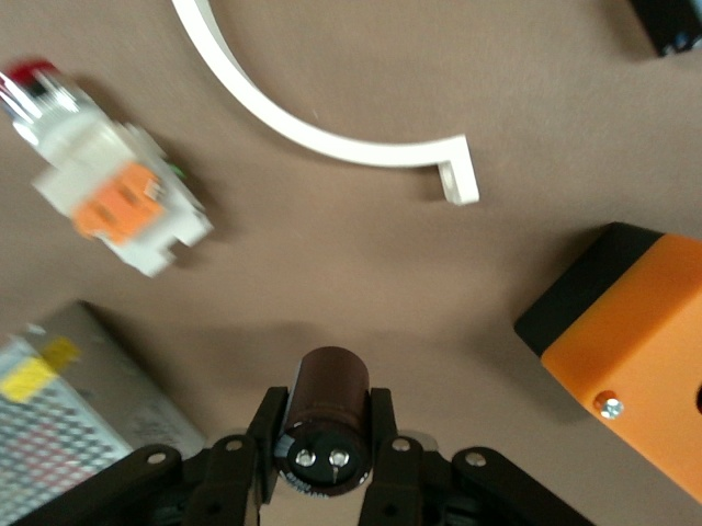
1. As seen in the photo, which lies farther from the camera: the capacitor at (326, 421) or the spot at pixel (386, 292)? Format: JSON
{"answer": "spot at pixel (386, 292)"}
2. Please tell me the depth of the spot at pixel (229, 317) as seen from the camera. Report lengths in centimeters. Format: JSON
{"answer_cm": 19.5}
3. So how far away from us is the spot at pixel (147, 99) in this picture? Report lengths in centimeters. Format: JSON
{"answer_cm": 16.8}
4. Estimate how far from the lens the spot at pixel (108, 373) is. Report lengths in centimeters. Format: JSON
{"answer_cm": 18.1}
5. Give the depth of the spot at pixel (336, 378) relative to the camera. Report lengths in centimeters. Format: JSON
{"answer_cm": 14.6}
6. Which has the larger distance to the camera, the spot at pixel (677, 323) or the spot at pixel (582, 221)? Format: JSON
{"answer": "spot at pixel (582, 221)"}
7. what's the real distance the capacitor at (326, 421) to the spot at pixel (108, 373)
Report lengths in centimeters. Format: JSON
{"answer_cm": 11.3}
